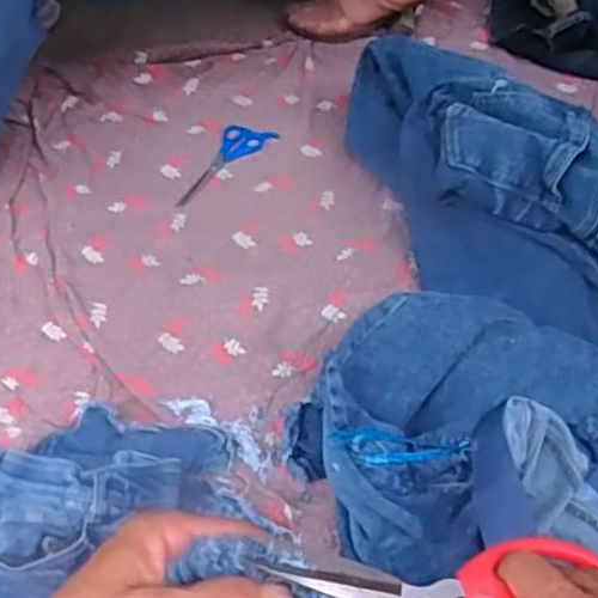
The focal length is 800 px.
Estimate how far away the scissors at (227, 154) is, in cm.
102.6
